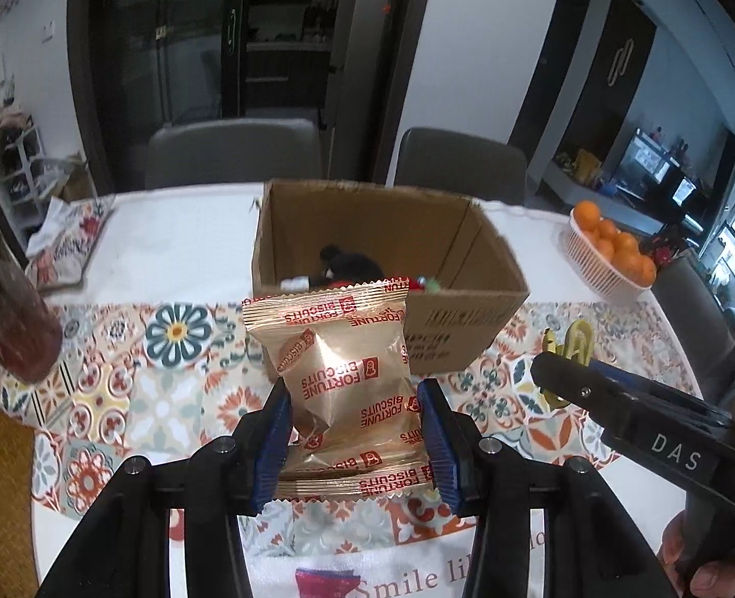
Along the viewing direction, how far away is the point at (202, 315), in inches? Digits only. 14.1
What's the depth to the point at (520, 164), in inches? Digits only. 27.9
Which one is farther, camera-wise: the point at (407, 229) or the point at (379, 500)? point at (407, 229)
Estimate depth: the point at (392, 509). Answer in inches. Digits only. 10.2
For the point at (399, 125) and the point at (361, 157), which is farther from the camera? point at (361, 157)
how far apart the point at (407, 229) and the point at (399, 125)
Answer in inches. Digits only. 45.9
